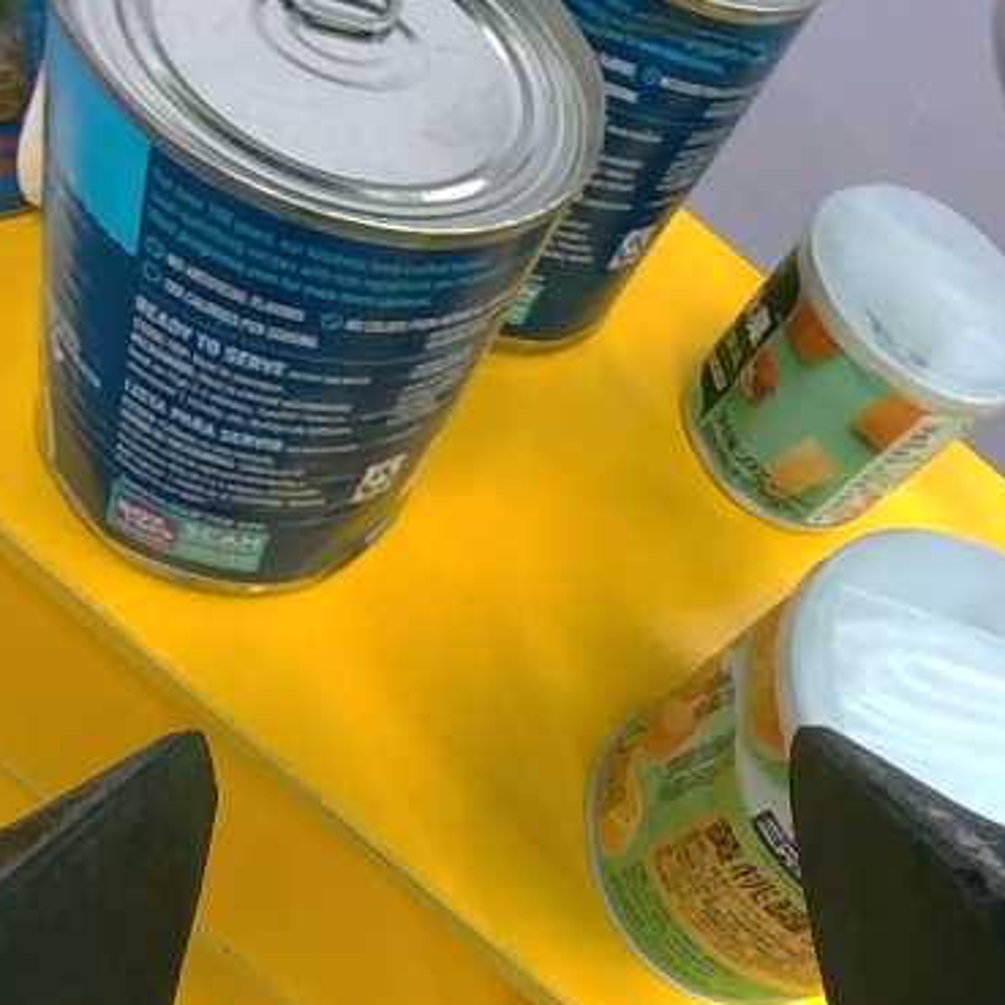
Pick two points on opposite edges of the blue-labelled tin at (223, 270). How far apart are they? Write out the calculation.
Actual span ≈ 8.1 cm
Edge pixels: (44, 270), (529, 270)
Span in pixels = 529 − 44 = 485 px
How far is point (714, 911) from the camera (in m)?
0.203
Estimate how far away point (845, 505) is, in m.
0.295
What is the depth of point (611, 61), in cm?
21.6
